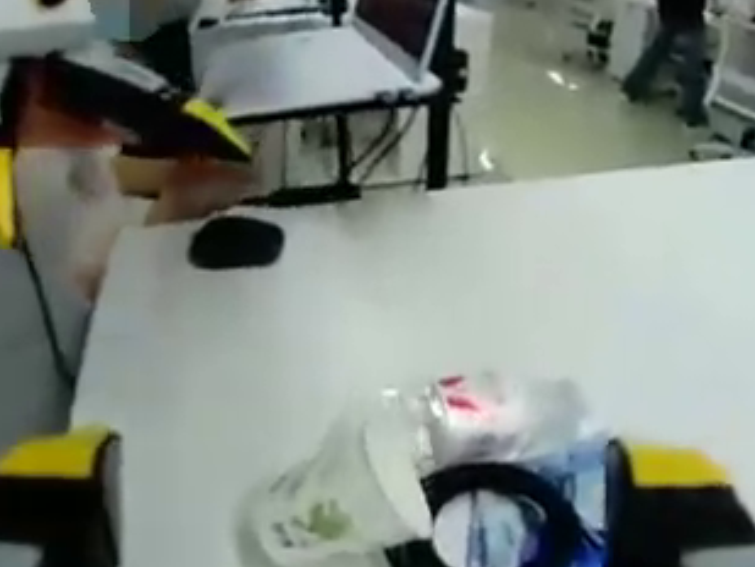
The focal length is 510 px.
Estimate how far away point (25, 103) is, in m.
0.27
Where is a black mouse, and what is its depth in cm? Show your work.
Pixel: (233, 240)
Edge pixels: (191, 243), (282, 243)
Apparent span = 282 - 191 = 91 px
True span ~ 9.7 cm
Depth = focal length * true span / apparent span = 510 * 9.7 / 91 = 54.4 cm
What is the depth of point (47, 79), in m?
0.26
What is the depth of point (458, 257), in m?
0.52
